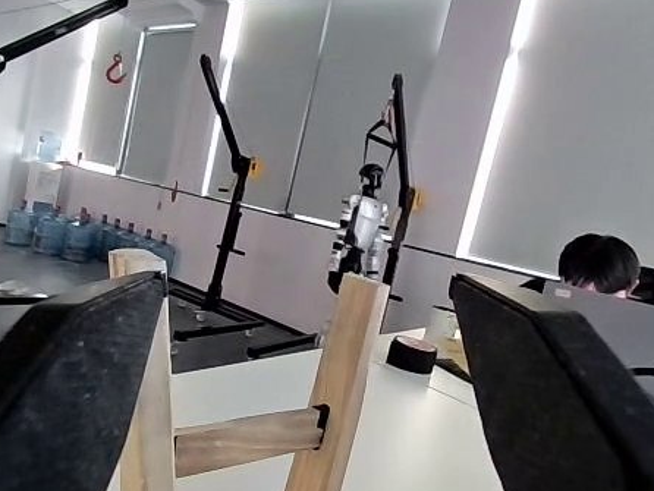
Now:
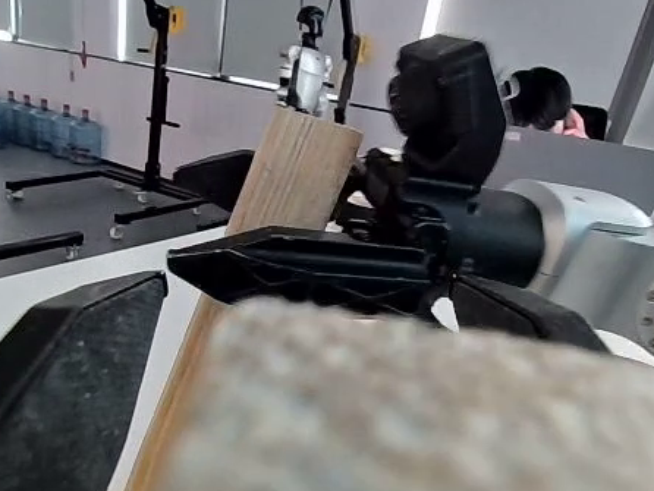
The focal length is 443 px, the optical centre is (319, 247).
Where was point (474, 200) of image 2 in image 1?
hidden
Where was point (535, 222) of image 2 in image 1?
hidden
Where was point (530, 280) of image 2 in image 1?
hidden
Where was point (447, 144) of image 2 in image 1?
hidden
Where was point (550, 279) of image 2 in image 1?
hidden
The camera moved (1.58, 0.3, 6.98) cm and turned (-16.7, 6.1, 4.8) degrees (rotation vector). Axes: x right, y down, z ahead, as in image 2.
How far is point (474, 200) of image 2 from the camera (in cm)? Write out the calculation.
Match in image 1: hidden, so can't triangulate
Depth ≈ 18.1 cm
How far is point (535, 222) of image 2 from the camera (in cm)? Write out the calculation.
Match in image 1: hidden, so can't triangulate
Depth ≈ 19.3 cm
